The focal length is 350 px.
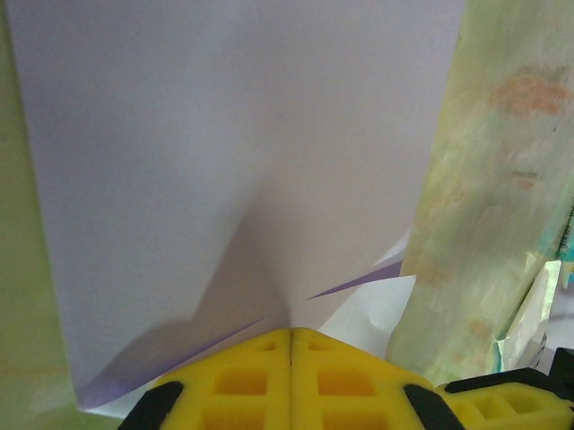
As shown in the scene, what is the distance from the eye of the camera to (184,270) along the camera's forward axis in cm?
6.7

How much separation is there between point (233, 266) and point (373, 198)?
0.050 m

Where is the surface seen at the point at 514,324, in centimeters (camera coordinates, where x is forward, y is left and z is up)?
(30.0, -19.5, -9.5)

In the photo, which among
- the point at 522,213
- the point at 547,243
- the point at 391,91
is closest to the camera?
the point at 391,91

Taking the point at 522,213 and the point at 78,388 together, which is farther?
the point at 522,213

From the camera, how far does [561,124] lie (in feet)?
0.788

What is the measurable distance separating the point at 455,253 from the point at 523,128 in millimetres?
80

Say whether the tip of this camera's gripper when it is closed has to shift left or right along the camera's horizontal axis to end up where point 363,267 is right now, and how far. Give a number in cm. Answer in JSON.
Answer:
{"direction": "right", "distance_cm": 2.3}

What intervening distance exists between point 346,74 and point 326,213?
0.034 metres

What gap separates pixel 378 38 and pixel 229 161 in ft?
0.168

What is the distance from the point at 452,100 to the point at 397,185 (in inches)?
1.53

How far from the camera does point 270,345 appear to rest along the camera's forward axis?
0.081 m

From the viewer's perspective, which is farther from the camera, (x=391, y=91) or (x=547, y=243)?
(x=547, y=243)

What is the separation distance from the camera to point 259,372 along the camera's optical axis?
7.1 cm

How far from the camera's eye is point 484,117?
5.70 inches

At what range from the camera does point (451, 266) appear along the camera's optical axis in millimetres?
165

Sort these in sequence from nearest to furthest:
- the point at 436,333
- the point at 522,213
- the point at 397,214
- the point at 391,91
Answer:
1. the point at 391,91
2. the point at 397,214
3. the point at 436,333
4. the point at 522,213

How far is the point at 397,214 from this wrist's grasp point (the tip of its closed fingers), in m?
0.051

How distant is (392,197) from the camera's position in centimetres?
11.1

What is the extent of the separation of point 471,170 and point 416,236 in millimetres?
46

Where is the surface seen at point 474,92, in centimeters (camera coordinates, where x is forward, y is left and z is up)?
(13.2, -7.1, 4.6)

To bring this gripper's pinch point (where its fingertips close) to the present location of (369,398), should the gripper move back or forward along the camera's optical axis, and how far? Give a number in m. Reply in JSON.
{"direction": "back", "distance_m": 0.036}

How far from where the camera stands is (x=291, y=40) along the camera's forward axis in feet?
0.226

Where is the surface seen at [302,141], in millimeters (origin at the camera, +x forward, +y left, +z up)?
(78, -3, 16)

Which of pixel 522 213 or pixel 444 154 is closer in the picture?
pixel 444 154

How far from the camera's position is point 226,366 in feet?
0.233

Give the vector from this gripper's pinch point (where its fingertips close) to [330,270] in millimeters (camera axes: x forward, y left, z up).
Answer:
(4, -11, 14)
